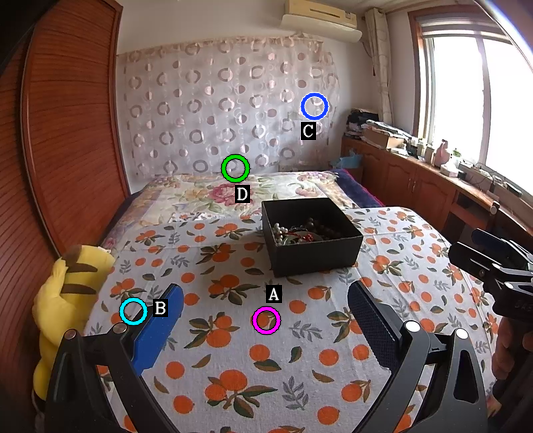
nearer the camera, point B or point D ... Point B
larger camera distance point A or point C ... Point C
